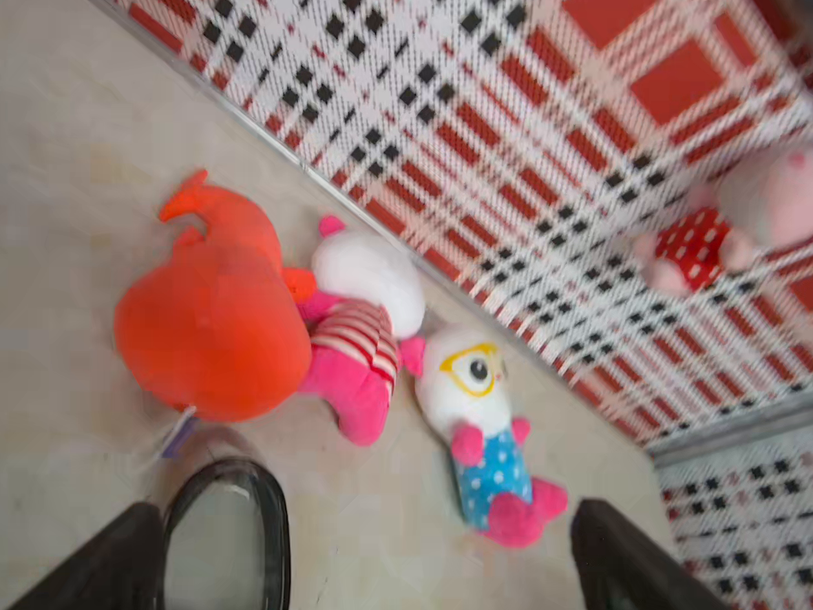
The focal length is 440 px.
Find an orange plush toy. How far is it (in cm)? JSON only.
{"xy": [211, 335], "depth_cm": 24.8}
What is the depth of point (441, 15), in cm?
46.2
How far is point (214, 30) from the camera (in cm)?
51.3
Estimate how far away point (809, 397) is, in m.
0.69
